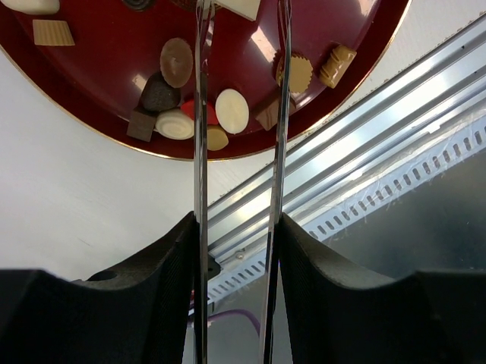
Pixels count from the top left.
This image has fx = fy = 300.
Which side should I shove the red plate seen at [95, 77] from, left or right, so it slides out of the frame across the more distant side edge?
left
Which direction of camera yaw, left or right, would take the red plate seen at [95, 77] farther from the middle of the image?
right
